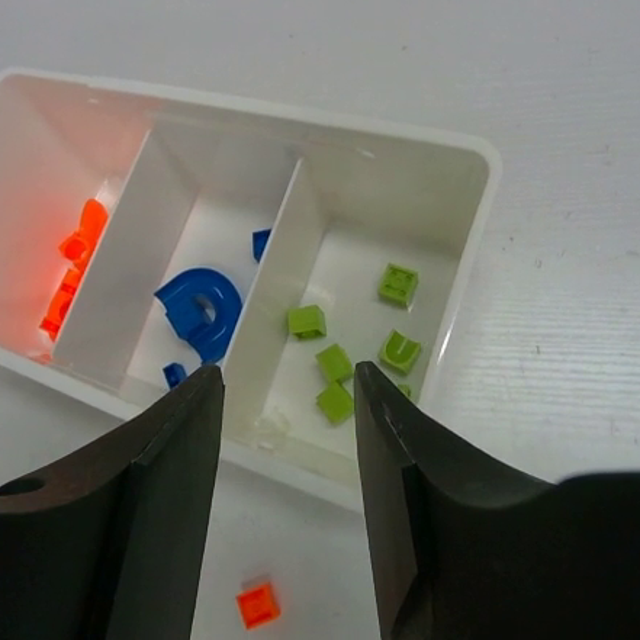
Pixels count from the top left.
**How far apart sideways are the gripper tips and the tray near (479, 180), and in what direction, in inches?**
3 in right

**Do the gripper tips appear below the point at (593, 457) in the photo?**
no

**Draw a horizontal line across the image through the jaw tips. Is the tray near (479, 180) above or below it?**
above

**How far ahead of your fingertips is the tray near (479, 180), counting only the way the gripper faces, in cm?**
around 9 cm

